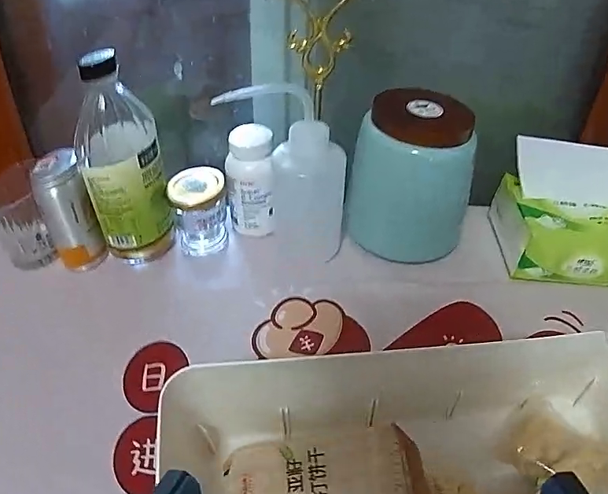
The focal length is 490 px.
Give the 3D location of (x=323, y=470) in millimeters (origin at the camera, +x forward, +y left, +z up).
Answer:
(273, -10, -135)

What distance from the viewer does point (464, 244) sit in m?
0.464

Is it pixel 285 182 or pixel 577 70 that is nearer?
pixel 285 182

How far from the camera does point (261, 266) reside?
44.3 cm

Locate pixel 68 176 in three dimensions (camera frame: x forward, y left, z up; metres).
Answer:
(0.388, 0.206, 0.070)

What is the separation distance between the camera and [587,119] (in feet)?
1.524

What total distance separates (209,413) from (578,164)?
391 millimetres

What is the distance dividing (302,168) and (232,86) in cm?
13.0

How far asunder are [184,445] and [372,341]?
179mm

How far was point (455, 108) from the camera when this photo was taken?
390 millimetres

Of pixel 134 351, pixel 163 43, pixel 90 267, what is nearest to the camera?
pixel 134 351

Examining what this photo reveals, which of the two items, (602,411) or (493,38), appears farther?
(493,38)

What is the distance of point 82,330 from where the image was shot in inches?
15.51

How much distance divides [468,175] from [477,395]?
0.187 meters

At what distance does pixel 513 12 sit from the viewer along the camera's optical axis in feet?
1.304

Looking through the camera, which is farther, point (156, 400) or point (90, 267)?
point (90, 267)

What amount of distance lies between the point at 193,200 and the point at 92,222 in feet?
0.331

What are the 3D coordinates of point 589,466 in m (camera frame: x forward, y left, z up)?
(0.265, -0.196, -0.144)

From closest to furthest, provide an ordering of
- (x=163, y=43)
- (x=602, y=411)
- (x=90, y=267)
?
(x=602, y=411) → (x=163, y=43) → (x=90, y=267)

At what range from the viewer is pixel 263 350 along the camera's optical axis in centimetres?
37.5

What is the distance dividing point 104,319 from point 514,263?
376mm

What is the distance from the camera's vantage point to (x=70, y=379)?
1.174 ft

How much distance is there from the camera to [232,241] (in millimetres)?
467
